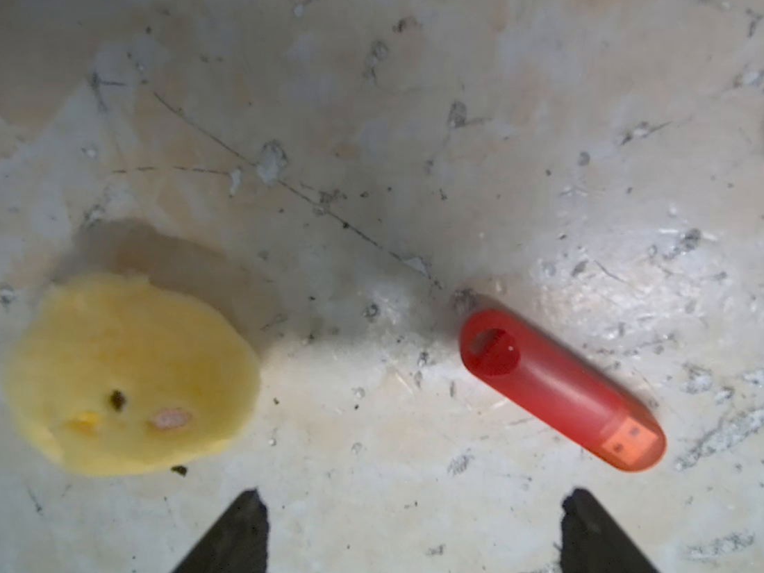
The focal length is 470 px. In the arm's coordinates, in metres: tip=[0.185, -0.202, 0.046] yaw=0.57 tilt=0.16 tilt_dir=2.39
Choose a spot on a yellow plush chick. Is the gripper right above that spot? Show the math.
Yellow plush chick: at (130, 383)
Going straight down, the gripper lands at: (436, 392)
Error right in the picture ≈ -0.066 m
Error up in the picture ≈ 0.019 m
Picture right, in the arm's axes = (cos(yaw), sin(yaw)) = (cos(0.57), sin(0.57)) = (0.842, 0.540)
Picture up, in the arm's axes = (-sin(yaw), cos(yaw)) = (-0.540, 0.842)
Move = error right · picture right + error up · picture up = -0.066 · (0.842, 0.540) + 0.019 · (-0.540, 0.842) = (-0.066, -0.020) m
Target = tip + move = (0.185, -0.202) + (-0.066, -0.020) = (0.119, -0.222) m
Distance to move = √((-0.066)² + (-0.020)²) = 0.069 m
Lined up (within 0.02 m)? 0.069 ≥ 0.02, so no
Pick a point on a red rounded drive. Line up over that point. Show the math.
Red rounded drive: at (515, 357)
Going straight down, the gripper lands at: (436, 392)
Error right in the picture ≈ 0.021 m
Error up in the picture ≈ 0.015 m
Picture right, in the arm's axes = (cos(yaw), sin(yaw)) = (cos(0.57), sin(0.57)) = (0.842, 0.540)
Picture up, in the arm's axes = (-sin(yaw), cos(yaw)) = (-0.540, 0.842)
Move = error right · picture right + error up · picture up = 0.021 · (0.842, 0.540) + 0.015 · (-0.540, 0.842) = (0.010, 0.024) m
Target = tip + move = (0.185, -0.202) + (0.010, 0.024) = (0.195, -0.178) m
Distance to move = √(0.010² + 0.024²) = 0.026 m
Lined up already (within 0.02 m)? 0.026 ≥ 0.02, so no
